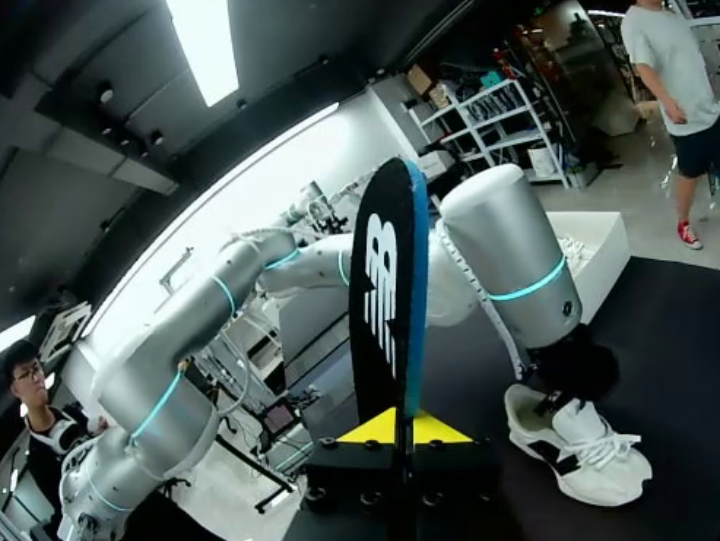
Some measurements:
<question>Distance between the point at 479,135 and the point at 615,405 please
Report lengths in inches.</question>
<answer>166.3 in.</answer>
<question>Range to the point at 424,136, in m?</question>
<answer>4.891 m.</answer>
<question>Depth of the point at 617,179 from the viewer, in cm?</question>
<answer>229.8 cm.</answer>
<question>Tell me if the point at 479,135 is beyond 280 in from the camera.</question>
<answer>No.</answer>
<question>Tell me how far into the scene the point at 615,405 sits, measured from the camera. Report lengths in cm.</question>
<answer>35.1 cm.</answer>
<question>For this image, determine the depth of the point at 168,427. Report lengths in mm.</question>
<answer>277 mm.</answer>
